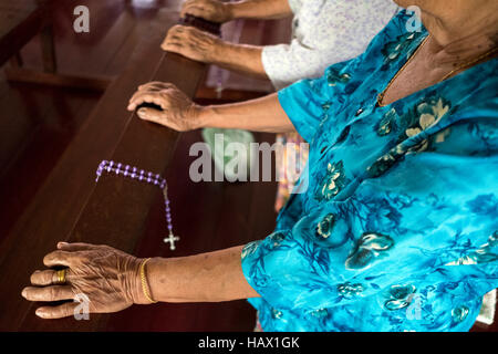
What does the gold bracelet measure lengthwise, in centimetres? 6cm.
